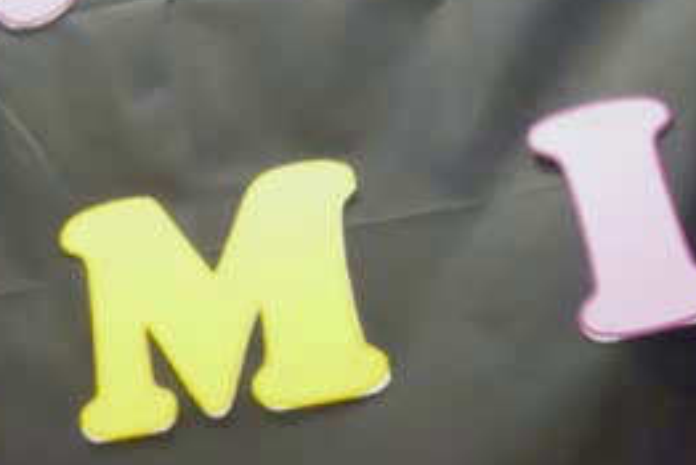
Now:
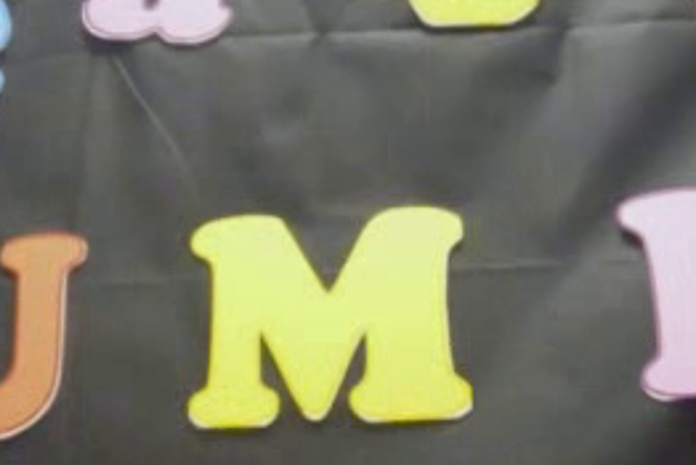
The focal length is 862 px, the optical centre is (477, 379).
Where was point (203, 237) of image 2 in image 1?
[72, 231]
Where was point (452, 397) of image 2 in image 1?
[367, 369]
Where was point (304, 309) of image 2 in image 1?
[190, 293]
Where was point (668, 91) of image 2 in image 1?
[568, 0]
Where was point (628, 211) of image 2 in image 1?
[539, 134]
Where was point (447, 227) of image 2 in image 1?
[338, 180]
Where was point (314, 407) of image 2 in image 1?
[216, 402]
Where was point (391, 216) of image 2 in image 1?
[274, 177]
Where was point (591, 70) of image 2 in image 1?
out of view
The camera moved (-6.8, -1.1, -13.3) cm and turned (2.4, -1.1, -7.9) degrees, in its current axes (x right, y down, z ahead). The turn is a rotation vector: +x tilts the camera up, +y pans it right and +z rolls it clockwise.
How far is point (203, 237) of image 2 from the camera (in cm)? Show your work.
In image 1: (72, 231)
Lens distortion: too large to triangulate
Estimated depth ~ 102.9 cm
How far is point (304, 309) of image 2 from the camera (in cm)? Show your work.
In image 1: (190, 293)
Lens distortion: too large to triangulate
Estimated depth ~ 103.3 cm
